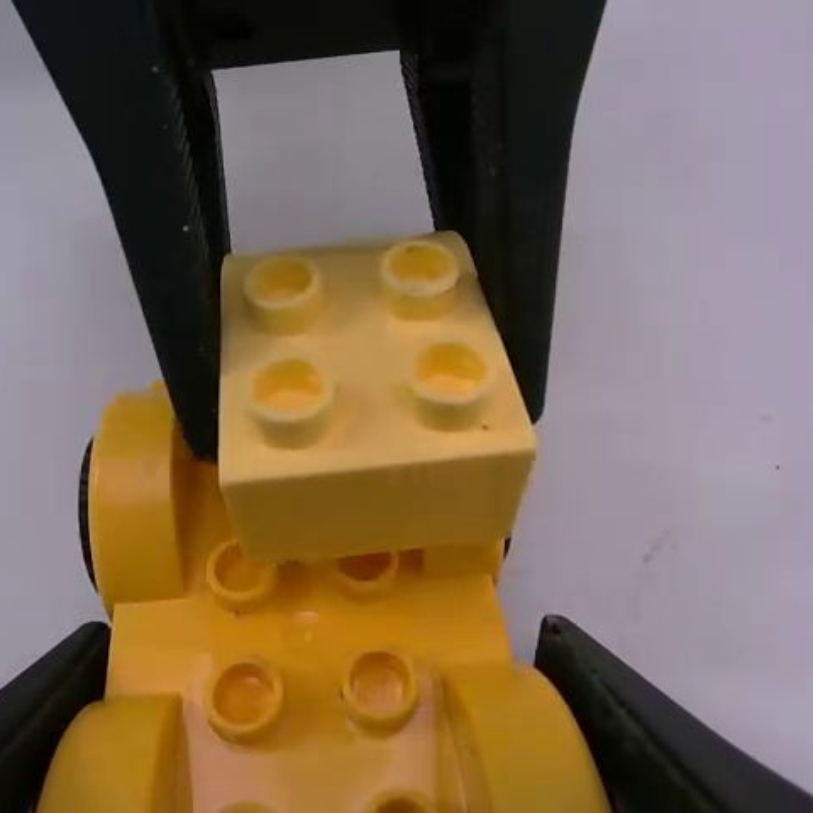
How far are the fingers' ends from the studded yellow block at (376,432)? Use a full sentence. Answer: The gap between the jaw tips and the studded yellow block at (376,432) is about 0.04 m.
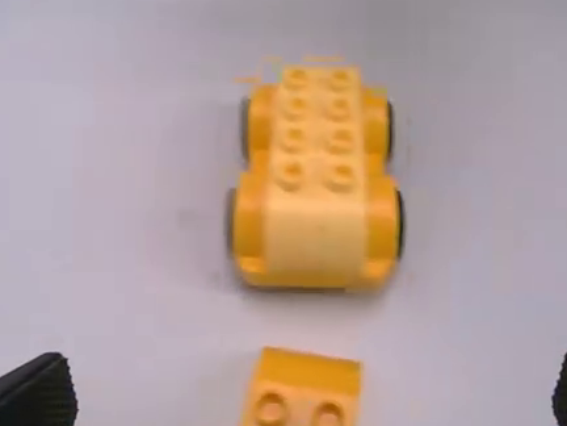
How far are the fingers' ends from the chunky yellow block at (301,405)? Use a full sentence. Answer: The gap between the jaw tips and the chunky yellow block at (301,405) is about 0.05 m.
